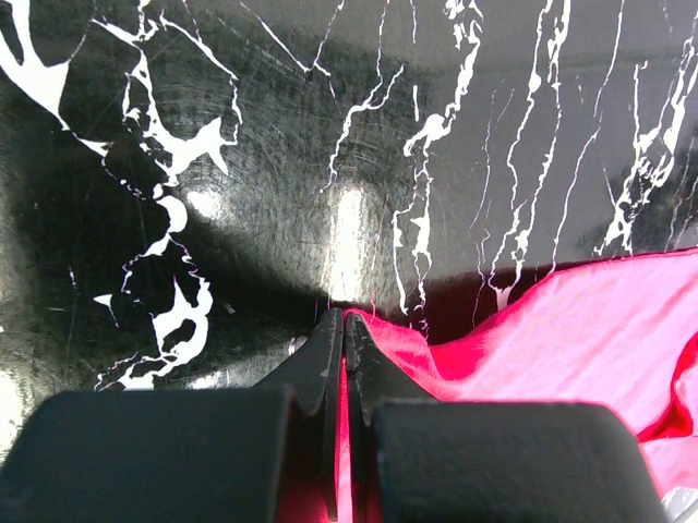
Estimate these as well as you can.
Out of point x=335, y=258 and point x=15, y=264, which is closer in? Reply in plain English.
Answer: Point x=15, y=264 is closer to the camera.
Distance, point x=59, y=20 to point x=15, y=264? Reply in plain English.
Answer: About 5.4 centimetres, straight-line.
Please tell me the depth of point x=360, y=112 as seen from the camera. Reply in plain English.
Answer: Approximately 13.3 centimetres.
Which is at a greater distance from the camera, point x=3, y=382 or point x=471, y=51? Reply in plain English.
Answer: point x=471, y=51
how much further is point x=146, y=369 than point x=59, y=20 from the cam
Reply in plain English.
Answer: 3.3 centimetres, approximately.
